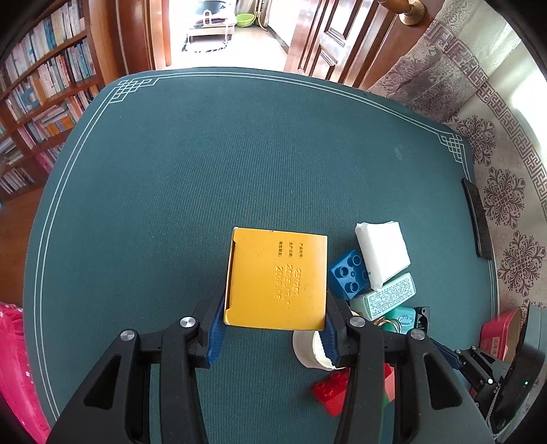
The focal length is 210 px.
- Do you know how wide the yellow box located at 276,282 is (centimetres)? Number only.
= 4.5
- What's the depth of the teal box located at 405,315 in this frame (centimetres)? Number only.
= 15.8
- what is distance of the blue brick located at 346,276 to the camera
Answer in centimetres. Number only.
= 15.8
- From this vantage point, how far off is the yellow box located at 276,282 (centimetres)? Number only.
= 9.2
